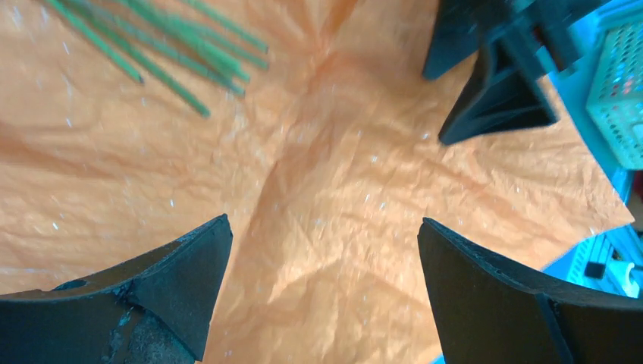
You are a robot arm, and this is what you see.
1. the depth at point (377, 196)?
about 274 mm
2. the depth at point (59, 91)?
about 201 mm
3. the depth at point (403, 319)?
about 257 mm
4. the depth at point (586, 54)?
about 569 mm
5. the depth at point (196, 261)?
about 108 mm
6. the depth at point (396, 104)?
about 295 mm
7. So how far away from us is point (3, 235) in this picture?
about 183 mm
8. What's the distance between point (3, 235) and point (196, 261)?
about 159 mm
